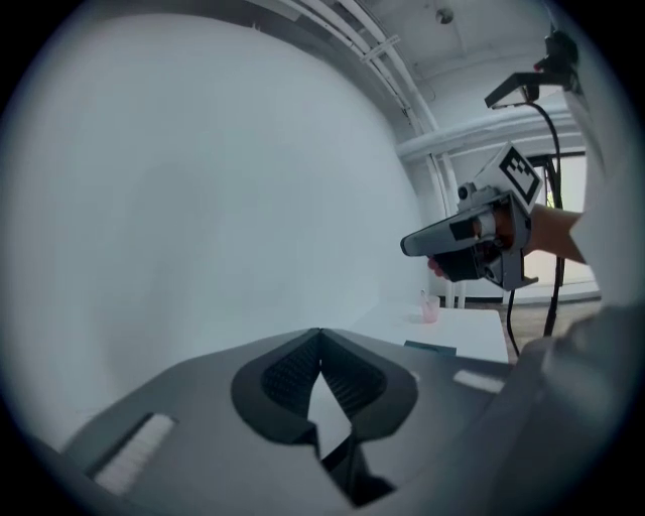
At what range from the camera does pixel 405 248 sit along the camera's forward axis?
0.161 m

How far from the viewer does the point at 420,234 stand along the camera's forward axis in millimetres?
147

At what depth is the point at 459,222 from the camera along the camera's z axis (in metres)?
0.120

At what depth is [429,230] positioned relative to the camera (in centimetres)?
14.1
